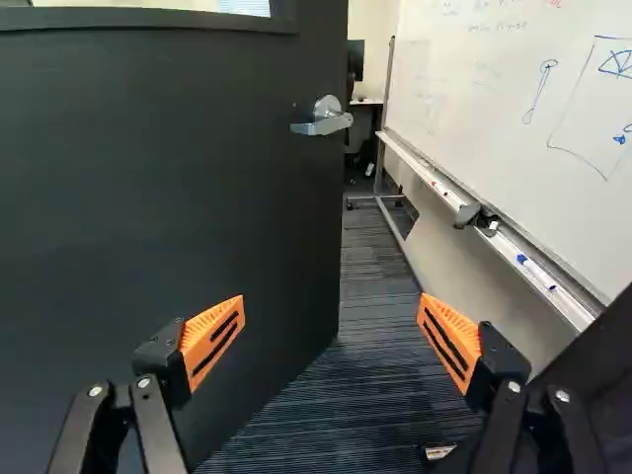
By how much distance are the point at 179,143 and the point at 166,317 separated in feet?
1.106

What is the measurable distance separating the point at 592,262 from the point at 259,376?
38.09 inches

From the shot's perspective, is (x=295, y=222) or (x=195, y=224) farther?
(x=295, y=222)

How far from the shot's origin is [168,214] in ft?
1.312

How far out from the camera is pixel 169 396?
107 mm

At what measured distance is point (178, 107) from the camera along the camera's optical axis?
0.348 metres

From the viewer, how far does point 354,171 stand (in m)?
2.869

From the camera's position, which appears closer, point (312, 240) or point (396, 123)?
point (312, 240)

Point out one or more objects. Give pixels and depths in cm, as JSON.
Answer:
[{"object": "silver handle", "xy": [322, 123], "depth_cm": 49.3}, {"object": "whiteboard", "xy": [504, 89], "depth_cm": 68.3}]

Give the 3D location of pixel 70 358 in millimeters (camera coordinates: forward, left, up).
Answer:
(379, 422, -186)

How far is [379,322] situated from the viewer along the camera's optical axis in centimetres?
124.1

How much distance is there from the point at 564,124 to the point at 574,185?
0.469 ft

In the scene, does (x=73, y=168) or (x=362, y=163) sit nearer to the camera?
(x=73, y=168)

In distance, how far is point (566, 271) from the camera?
532 millimetres

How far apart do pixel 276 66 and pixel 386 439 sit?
1.168 meters

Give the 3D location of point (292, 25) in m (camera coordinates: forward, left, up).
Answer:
(0.408, 0.054, 0.393)

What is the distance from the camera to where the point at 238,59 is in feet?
1.237

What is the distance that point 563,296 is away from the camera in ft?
1.710
